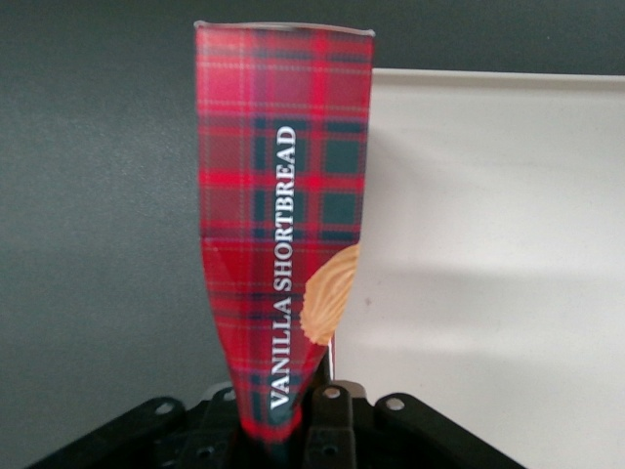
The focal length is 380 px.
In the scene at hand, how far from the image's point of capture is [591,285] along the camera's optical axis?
0.746 ft

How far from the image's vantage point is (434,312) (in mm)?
223

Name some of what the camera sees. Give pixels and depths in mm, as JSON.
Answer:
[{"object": "red cookie box", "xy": [284, 195], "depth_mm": 85}]

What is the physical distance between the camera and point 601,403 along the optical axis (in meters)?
0.230

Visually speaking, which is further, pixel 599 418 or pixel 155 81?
pixel 599 418

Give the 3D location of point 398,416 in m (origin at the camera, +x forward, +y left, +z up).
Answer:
(0.103, -0.023, -0.048)

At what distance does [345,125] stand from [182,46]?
0.172 metres

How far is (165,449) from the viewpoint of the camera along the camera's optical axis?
0.339 ft

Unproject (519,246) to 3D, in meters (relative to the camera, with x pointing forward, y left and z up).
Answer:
(0.224, -0.121, -0.004)

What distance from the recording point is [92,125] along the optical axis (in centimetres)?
20.9

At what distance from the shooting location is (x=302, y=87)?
0.265 feet

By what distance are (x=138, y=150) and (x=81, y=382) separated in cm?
13.5

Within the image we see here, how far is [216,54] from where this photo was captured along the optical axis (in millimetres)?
78

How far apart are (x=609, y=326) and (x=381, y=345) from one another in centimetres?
14.1

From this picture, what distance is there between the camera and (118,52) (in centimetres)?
20.9

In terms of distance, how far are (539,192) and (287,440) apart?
0.205 metres
